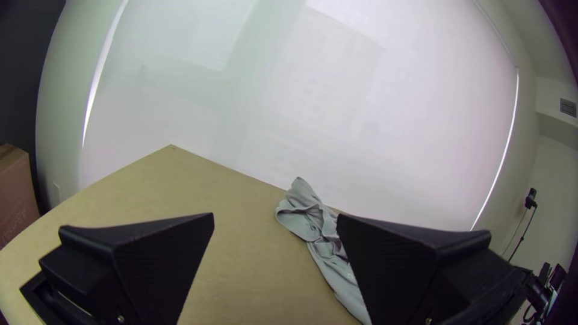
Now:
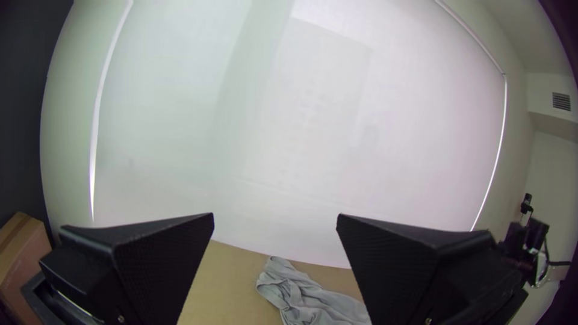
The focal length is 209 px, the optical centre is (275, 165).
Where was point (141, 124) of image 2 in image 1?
[163, 31]
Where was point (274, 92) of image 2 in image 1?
[311, 13]
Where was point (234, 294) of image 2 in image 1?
[247, 218]
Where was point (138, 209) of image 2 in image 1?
[137, 127]
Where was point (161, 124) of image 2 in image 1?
[186, 30]
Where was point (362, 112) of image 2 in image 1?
[393, 50]
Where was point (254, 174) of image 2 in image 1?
[282, 88]
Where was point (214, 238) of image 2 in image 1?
[222, 164]
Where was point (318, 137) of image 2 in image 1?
[352, 62]
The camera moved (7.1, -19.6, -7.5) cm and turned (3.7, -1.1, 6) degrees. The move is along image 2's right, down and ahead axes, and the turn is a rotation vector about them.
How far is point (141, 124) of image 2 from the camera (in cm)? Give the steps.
Same point in image 1: (163, 31)
Lens distortion: too large to triangulate
Depth by eye ≈ 55.4 cm
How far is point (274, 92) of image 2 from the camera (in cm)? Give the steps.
Same point in image 1: (311, 13)
Lens distortion: too large to triangulate
Depth by eye ≈ 56.0 cm
